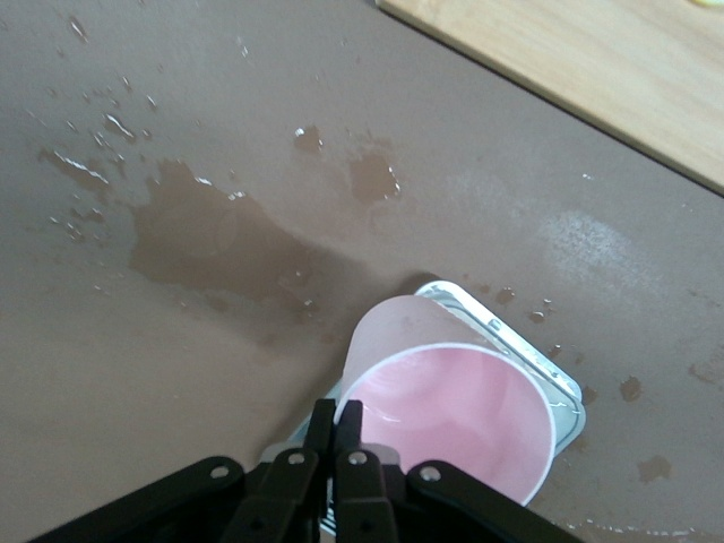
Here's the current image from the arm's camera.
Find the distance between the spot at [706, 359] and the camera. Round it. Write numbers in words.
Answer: thirteen inches
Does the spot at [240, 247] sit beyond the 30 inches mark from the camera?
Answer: no
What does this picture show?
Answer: A black gripper is at a pink cup that is tilted on a pale tray-like object, on a wet brownish-grey surface with a wooden board nearby.
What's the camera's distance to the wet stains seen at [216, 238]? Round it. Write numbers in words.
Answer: eleven inches
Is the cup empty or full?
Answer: It looks empty.
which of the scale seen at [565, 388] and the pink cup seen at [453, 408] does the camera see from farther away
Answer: the scale
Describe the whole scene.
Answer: A brownish-grey surface is spotted with drops and a larger puddle of clear liquid. Near the bottom, a black gripper reaches toward a pink cup that leans on a pale, light-blue-tinted object. Part of a light wooden board is visible in the upper right corner.
